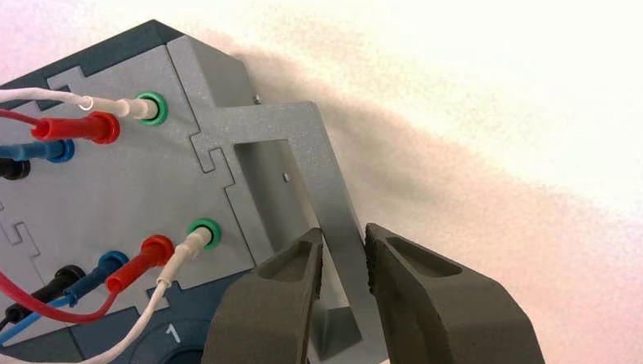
### Find the depth of the spot at pixel <120, 246>. Report lengths in cm. Use a full sentence.
The spot at pixel <120, 246> appears at a camera distance of 14.8 cm.

### How far away does the spot at pixel <395, 85> sit from the point where this was shot? Report lengths in cm. Use a full sentence.
Along the camera's viewing axis, the spot at pixel <395, 85> is 19.8 cm out.

### How far apart, point to point, are the spot at pixel <260, 223> and the spot at pixel <93, 175>? Report lengths in cm. Use a full sentence.
In the real scene, the spot at pixel <260, 223> and the spot at pixel <93, 175> are separated by 7.3 cm, point to point.

### The spot at pixel <165, 45> is how far from the spot at pixel <134, 137>? Report lengths in cm. Use a full sentence.
Taking depth into account, the spot at pixel <134, 137> and the spot at pixel <165, 45> are 3.8 cm apart.

### The spot at pixel <37, 206> — depth? Report lengths in cm. Use a full sentence.
Along the camera's viewing axis, the spot at pixel <37, 206> is 14.8 cm out.

